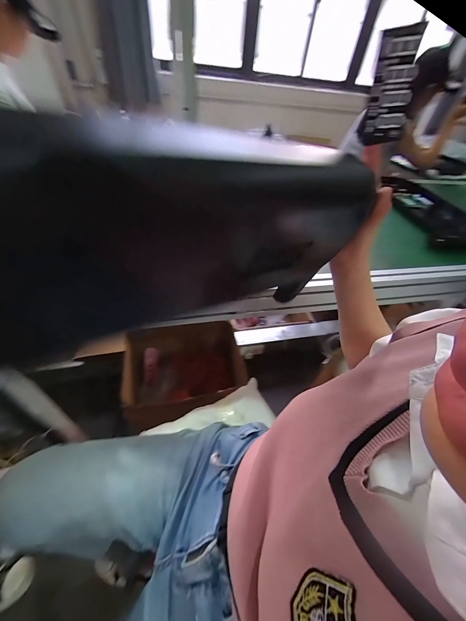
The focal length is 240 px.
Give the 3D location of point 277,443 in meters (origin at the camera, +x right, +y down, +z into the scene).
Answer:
(0.050, 0.151, 0.277)

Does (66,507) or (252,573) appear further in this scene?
(66,507)

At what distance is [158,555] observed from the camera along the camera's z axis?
0.365 meters

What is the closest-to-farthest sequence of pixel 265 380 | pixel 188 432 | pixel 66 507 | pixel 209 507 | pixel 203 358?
1. pixel 209 507
2. pixel 66 507
3. pixel 188 432
4. pixel 203 358
5. pixel 265 380

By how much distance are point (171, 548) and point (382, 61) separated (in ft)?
2.149

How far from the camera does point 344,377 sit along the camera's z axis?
27.5 centimetres

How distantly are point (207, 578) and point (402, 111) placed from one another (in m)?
0.557

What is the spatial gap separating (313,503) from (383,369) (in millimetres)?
137

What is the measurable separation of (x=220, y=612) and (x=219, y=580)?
0.025m

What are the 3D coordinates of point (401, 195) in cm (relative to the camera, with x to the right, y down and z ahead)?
(64.7, -44.4, 94.1)

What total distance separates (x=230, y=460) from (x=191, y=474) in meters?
0.089

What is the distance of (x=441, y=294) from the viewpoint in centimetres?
62.8

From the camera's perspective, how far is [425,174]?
1.175 m

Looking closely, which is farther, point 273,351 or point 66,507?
point 273,351

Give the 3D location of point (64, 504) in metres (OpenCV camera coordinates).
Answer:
(-0.259, 0.299, 0.376)

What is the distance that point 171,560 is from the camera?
35.1 cm

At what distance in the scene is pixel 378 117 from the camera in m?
0.271

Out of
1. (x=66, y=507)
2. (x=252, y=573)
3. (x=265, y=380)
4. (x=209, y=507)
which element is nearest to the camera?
(x=252, y=573)

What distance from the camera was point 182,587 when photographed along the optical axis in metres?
0.326

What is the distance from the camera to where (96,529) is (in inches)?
15.10

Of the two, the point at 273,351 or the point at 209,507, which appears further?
the point at 273,351

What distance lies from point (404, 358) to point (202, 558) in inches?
12.29

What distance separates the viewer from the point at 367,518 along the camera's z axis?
0.157 meters
